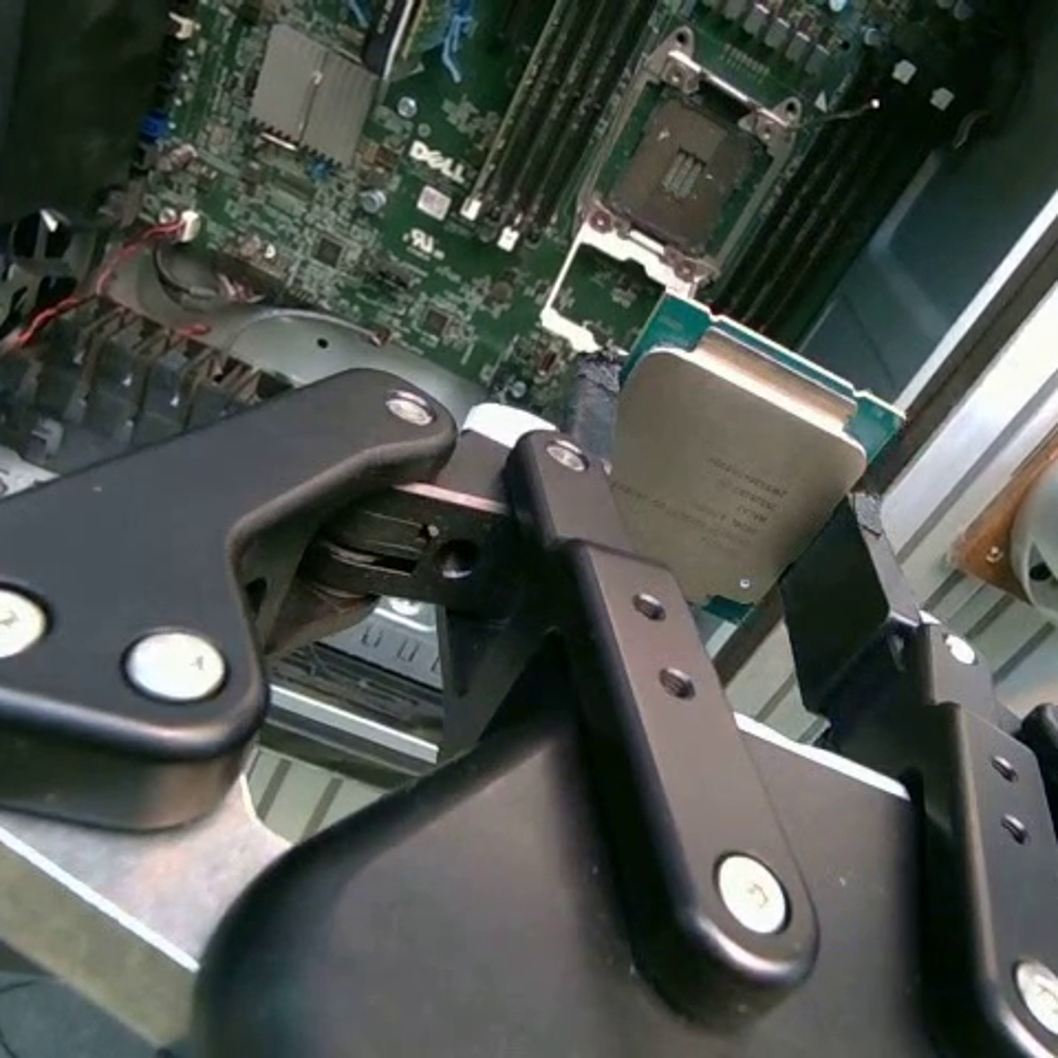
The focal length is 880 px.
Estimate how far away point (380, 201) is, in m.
0.40
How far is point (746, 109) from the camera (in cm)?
38.1
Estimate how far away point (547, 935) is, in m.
0.06
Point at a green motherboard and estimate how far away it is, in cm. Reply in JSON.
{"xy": [483, 181], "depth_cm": 38.8}
